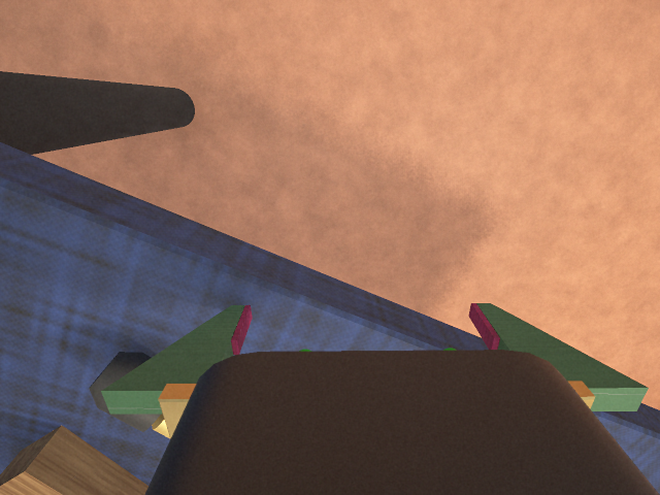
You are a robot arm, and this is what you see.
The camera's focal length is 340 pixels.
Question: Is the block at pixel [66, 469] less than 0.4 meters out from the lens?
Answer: Yes.

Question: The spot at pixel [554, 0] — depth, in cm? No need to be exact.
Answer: 76 centimeters from the camera.

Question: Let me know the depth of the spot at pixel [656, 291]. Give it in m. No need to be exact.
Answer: Somewhere near 1.08 meters.

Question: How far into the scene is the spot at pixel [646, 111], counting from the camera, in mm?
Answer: Its depth is about 861 millimeters.

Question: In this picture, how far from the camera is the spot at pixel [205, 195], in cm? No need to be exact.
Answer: That's 92 centimeters.

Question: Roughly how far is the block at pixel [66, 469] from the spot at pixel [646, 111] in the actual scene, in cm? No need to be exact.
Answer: Somewhere around 124 centimeters.

